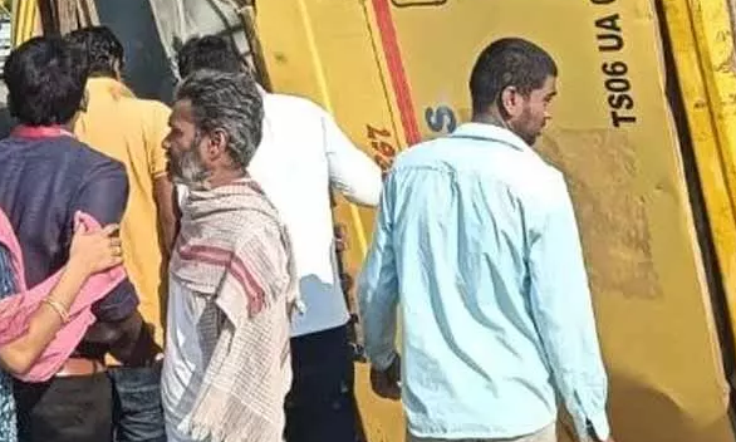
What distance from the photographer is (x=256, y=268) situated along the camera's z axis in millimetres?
2952

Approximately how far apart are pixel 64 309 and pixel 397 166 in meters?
0.79

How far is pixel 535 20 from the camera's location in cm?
359

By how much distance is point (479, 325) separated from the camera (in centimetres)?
313

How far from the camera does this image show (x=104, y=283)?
325 centimetres

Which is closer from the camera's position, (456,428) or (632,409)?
(456,428)

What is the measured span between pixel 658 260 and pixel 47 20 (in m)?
2.58

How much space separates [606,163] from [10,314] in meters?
1.48

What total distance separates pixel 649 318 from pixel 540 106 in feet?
2.55

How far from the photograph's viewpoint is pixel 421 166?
316cm

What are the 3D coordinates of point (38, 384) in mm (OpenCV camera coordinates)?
(-755, 375, 3348)

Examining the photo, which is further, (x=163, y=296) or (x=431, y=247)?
(x=163, y=296)

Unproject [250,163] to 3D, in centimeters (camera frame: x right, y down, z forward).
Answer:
(-28, -13, 343)

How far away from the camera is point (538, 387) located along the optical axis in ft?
10.3

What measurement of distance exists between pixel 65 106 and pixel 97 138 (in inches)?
14.9

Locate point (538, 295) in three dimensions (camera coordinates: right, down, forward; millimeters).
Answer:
(356, 156, 3053)

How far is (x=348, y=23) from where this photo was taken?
13.2ft

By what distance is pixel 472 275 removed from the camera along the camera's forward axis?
3110mm

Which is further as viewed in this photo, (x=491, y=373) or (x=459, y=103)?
(x=459, y=103)

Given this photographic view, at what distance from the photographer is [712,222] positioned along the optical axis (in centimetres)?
351

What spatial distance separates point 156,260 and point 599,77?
1.24 m
